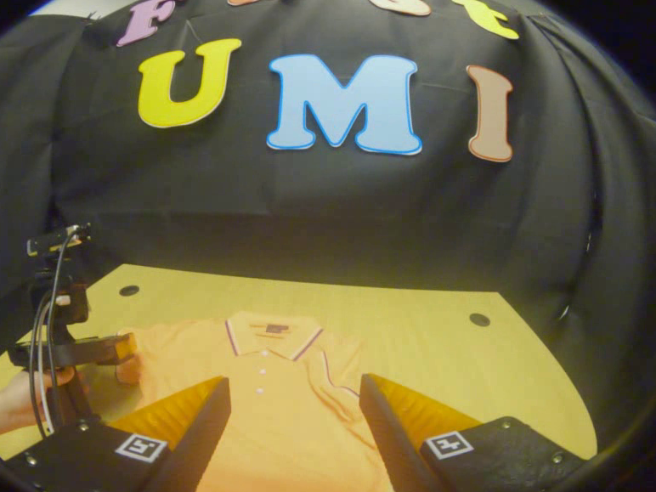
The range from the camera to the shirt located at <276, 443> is 241 mm.
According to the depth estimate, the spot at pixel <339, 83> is 535 mm from the camera.
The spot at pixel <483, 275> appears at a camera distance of 667 mm.
